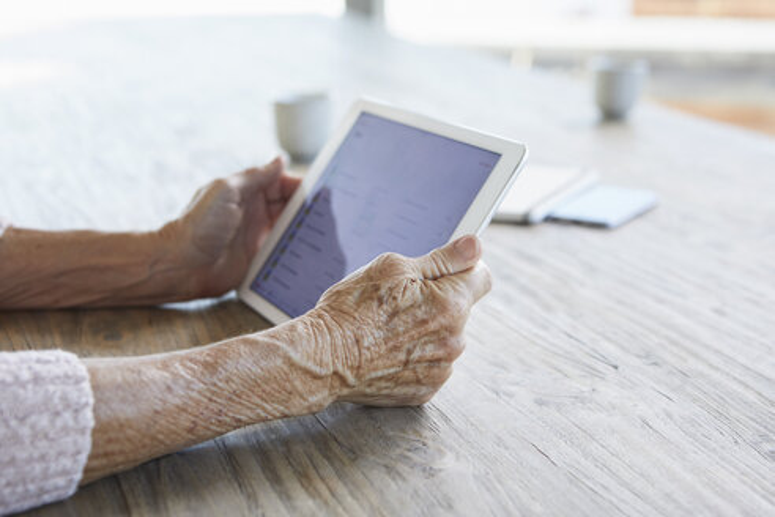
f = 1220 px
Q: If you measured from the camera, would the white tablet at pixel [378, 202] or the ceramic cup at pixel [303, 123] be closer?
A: The white tablet.
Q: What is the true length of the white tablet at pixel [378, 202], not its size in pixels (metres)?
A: Best guess, 0.266 metres.
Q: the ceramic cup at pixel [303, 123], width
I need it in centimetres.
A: It's about 7.0 centimetres across.
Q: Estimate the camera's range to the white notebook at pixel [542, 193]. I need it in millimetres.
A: Somewhere near 1380 millimetres.
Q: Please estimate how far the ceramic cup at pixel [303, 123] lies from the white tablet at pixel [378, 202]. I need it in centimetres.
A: 49.9 centimetres
